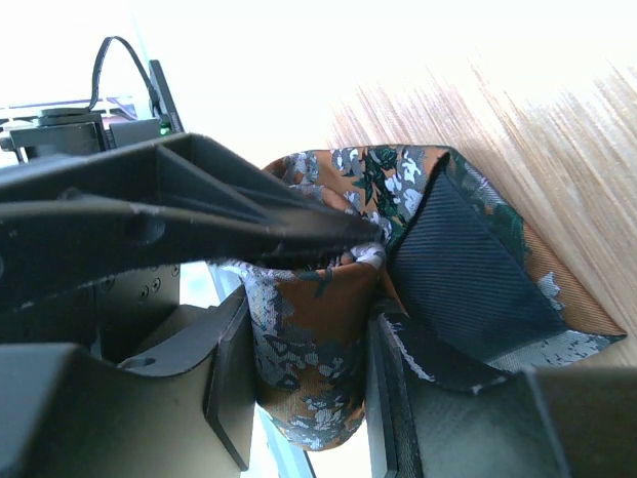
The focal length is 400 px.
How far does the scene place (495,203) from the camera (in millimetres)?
99

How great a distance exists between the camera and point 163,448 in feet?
0.182

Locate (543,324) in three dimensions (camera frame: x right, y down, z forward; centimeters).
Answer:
(5.3, 2.0, 9.4)

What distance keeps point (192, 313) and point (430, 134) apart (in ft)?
0.410

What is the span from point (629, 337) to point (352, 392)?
7.1 cm

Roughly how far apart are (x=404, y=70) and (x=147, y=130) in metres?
0.364

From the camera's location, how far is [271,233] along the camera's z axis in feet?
0.387

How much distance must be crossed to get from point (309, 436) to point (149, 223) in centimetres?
8.0

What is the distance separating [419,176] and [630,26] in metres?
0.057

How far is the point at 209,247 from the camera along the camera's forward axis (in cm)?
10.9

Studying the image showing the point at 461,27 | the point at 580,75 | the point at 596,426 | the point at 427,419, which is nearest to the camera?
the point at 596,426

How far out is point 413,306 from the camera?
131mm

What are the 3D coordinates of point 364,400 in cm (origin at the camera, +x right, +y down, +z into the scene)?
(1.5, 5.1, 12.7)

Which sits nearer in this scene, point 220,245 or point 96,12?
point 220,245

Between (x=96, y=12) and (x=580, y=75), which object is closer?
(x=580, y=75)

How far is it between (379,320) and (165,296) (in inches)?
4.05

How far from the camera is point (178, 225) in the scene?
0.336ft

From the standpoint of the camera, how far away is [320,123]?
0.570 ft

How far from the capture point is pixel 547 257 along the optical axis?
3.60 inches

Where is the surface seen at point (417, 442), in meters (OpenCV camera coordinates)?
(0.016, 0.032, 0.062)

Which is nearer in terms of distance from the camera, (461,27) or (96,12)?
(461,27)

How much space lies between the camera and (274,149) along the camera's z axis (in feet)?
0.737

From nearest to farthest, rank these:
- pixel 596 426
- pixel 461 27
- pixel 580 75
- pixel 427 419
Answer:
pixel 596 426 → pixel 427 419 → pixel 580 75 → pixel 461 27
